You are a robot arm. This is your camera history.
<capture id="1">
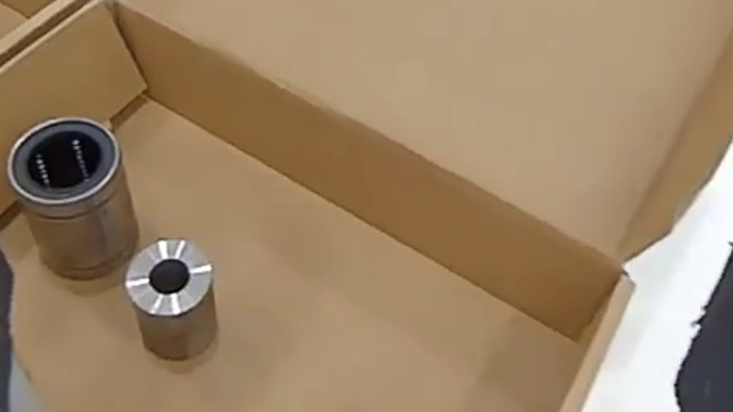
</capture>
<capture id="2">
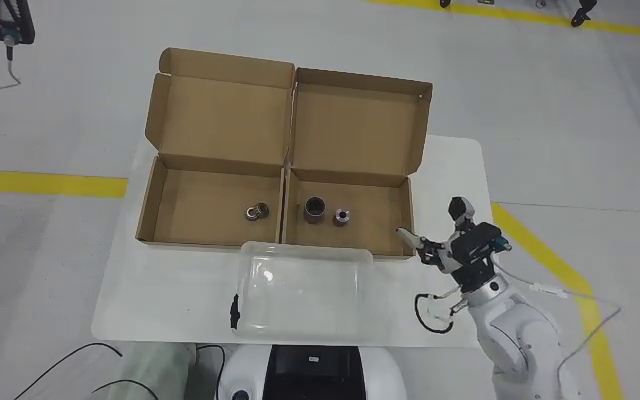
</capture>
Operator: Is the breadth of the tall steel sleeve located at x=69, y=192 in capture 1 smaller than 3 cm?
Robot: No
